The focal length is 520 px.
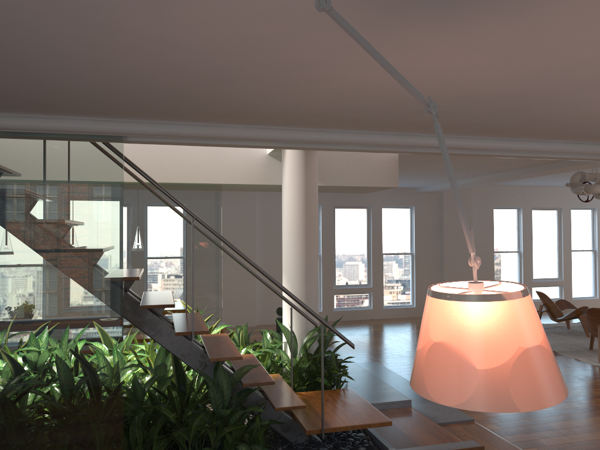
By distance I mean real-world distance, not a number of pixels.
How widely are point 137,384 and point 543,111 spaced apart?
113 inches

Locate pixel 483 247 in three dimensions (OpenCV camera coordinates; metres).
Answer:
(4.03, 0.49, 11.40)

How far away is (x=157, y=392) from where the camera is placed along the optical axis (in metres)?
3.43

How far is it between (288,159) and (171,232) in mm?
1481

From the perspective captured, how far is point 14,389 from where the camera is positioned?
2594 millimetres

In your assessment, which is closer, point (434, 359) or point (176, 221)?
point (434, 359)

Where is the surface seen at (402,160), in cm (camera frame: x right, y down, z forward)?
(132, -84, 673)

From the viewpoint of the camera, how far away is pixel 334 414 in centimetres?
352

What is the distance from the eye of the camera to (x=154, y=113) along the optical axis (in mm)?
2522

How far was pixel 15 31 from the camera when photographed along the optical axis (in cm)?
150

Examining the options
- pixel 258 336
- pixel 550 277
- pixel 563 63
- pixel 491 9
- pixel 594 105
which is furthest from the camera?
pixel 550 277

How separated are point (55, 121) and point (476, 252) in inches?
401

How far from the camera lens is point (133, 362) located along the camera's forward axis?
3806 mm

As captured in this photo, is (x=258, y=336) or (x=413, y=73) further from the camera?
(x=258, y=336)

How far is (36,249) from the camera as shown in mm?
2632

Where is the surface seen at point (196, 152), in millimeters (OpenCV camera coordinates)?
(-1024, -722, 5143)

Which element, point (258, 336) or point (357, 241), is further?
point (357, 241)

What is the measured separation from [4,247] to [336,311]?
8.35m

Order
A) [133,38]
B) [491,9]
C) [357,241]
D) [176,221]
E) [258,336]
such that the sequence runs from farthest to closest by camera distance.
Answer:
[357,241] → [258,336] → [176,221] → [133,38] → [491,9]

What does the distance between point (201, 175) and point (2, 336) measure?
9.24ft

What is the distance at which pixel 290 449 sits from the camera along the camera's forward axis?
3.42 metres

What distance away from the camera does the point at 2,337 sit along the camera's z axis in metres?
2.58

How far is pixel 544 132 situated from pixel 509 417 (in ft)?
10.2
